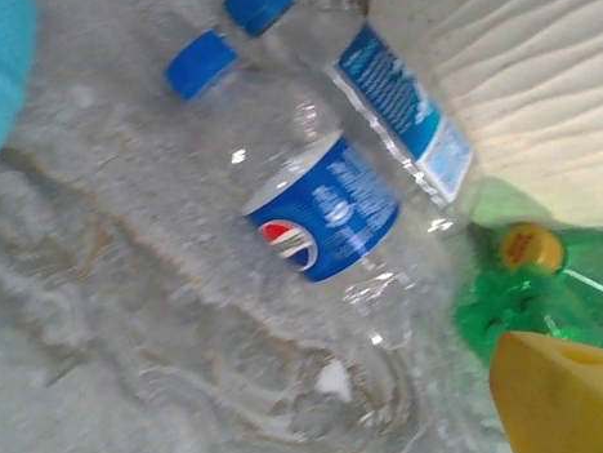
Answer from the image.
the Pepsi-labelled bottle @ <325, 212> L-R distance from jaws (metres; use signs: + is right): +0.036
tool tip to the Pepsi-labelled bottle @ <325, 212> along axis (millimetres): 108
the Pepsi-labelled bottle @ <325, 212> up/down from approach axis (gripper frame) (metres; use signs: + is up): -0.030
